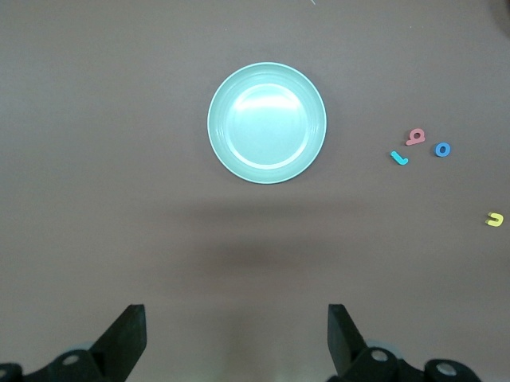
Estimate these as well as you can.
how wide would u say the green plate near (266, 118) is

19.6 cm.

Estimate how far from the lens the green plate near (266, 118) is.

52.9 cm.

